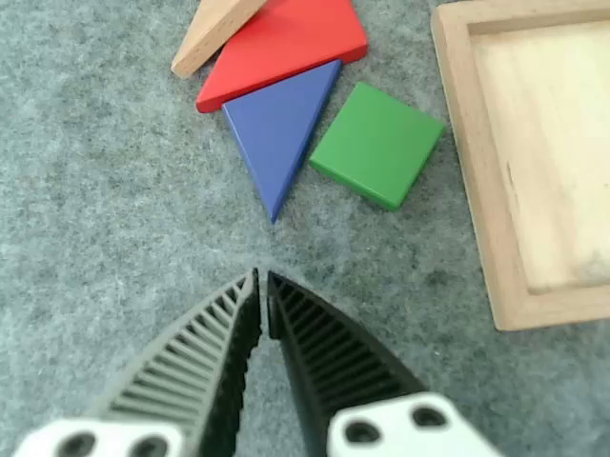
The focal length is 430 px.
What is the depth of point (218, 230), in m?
0.149
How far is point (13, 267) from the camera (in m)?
0.148
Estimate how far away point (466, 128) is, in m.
0.149
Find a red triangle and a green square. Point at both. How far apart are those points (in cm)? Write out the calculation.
Red triangle: at (295, 35), depth ≈ 15.6 cm
Green square: at (377, 143), depth ≈ 14.5 cm
Difference in the image plane ≈ 5.0 cm
Depth difference = 15.6 − 14.5 = 1.1 cm
Distance = √(difference in the image plane² + depth difference²) = √(5.0² + 1.1²) = 5.1 cm
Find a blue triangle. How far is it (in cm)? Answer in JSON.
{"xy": [272, 119], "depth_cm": 15.0}
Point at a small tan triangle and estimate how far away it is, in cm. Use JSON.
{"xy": [219, 18], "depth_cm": 15.0}
